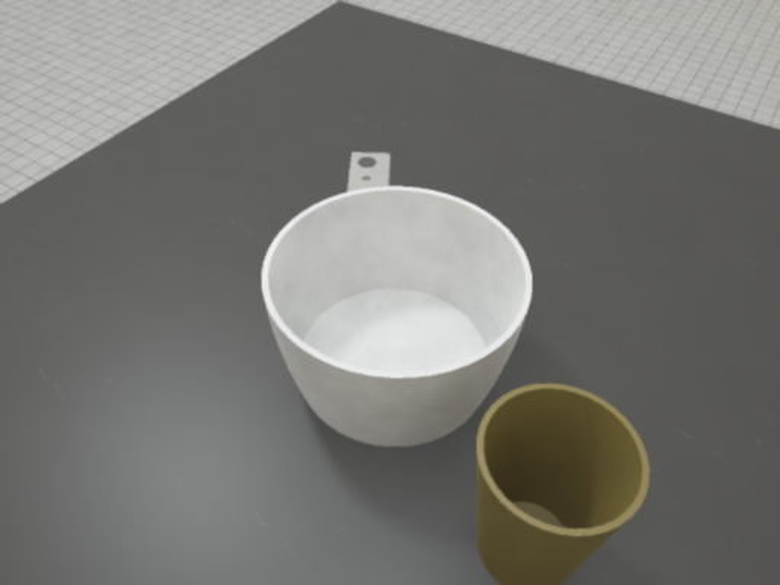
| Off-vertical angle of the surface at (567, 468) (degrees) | 7 |
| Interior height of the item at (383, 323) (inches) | 3 |
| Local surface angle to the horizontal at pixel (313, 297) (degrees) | 78 |
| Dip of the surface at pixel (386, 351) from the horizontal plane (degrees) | 0 |
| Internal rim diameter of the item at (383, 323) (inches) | 6 |
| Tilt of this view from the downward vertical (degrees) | 44 |
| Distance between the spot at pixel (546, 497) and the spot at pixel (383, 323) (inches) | 7 |
